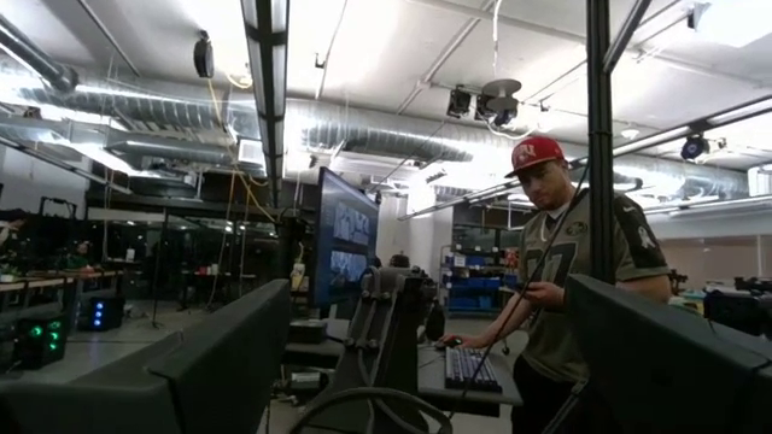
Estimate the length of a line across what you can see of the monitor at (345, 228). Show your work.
Actual size ~ 41.0 cm
Endpoints: (339, 301), (349, 185)
Size in the image = sqrt((349 - 339)**2 + (301 - 185)**2) = 116 px
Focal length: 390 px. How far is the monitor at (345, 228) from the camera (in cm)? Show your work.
Depth = focal length * actual size / size in the image = 390 * 41.0 / 116 = 137.8 cm
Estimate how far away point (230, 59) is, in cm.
372.4
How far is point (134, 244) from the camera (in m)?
5.70
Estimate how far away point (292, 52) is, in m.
3.59
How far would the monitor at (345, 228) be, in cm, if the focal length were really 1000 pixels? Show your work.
Depth = focal length * actual size / size in the image = 1000 * 41.0 / 116 = 353.4 cm
